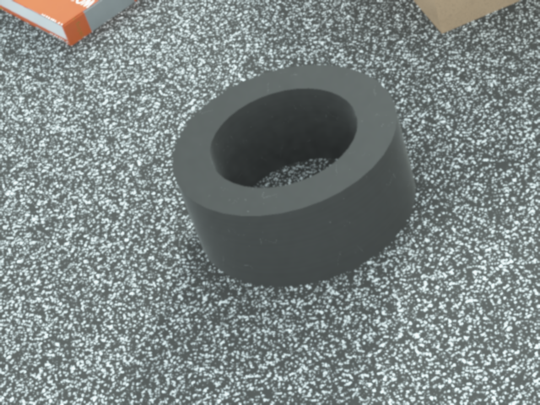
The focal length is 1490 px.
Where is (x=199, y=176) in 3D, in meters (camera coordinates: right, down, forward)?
(-0.035, -0.013, 0.732)

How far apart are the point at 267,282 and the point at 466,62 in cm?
18.8

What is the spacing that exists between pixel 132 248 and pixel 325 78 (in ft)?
0.442

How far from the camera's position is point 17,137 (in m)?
0.885

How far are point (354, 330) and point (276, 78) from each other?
154 millimetres

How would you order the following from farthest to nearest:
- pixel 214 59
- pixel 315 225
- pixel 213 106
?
pixel 214 59 → pixel 213 106 → pixel 315 225

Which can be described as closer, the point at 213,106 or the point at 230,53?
the point at 213,106

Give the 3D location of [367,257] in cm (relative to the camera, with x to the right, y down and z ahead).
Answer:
(4.8, 2.7, 72.6)

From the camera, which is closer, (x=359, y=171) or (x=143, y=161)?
(x=359, y=171)

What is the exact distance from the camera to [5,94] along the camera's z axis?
3.028ft

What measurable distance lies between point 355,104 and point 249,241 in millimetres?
91

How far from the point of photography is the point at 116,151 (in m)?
0.848

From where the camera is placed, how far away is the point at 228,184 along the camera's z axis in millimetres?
722

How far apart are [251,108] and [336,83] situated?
0.151ft

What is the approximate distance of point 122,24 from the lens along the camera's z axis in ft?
3.112

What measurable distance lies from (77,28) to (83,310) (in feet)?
0.831

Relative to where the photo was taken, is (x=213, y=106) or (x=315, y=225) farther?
(x=213, y=106)

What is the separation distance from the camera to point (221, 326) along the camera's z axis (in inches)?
28.31

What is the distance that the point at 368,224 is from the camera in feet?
2.350

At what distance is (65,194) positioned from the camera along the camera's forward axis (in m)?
0.831

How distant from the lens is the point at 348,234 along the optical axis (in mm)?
713

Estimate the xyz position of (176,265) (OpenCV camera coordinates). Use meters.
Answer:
(-0.048, 0.032, 0.761)

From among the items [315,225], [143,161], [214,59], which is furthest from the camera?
[214,59]
